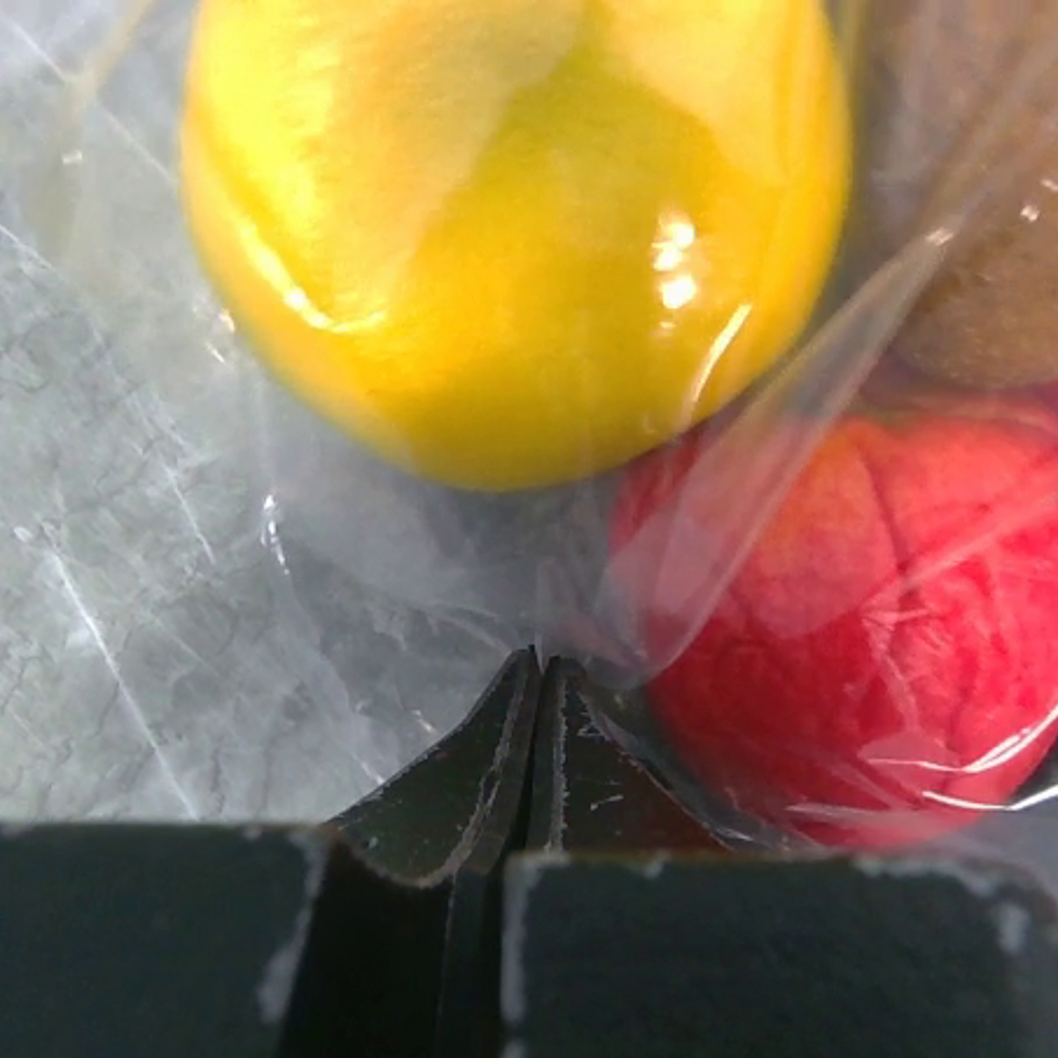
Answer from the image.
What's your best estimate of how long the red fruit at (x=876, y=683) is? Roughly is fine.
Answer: roughly 70 mm
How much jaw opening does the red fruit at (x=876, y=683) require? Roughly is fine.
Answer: roughly 49 mm
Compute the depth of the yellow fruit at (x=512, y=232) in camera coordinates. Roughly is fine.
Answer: roughly 103 mm
